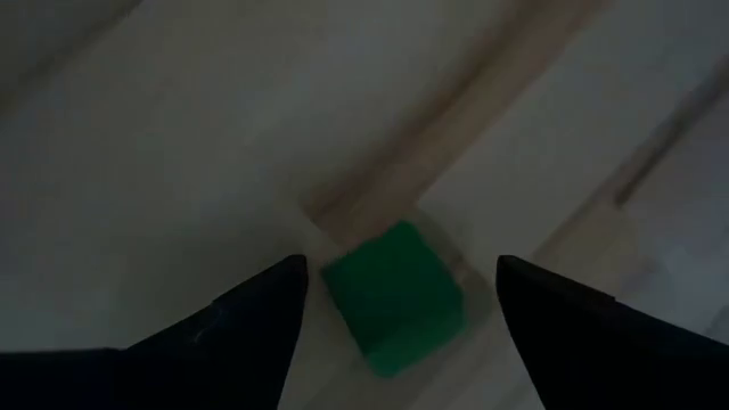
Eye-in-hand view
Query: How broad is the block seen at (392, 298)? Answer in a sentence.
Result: The physical width of the block seen at (392, 298) comes out to 3.3 cm.
